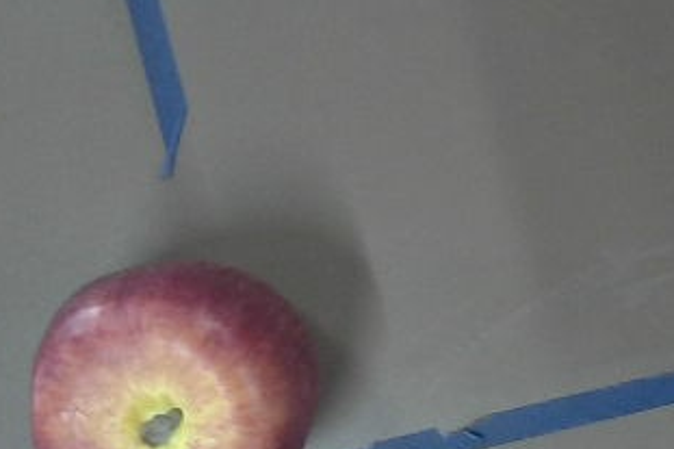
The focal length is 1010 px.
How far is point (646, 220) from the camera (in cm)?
29.6
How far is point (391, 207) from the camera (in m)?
0.301
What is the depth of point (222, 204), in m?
0.305
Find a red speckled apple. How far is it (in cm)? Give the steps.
Pixel: (174, 374)
Edges: (33, 398), (315, 398)
Size in the image = 315 - 33 = 282 px
Real size ≈ 7.2 cm
Distance from the camera = focal length × real size / size in the image = 1010 × 7.2 / 282 = 25.8 cm
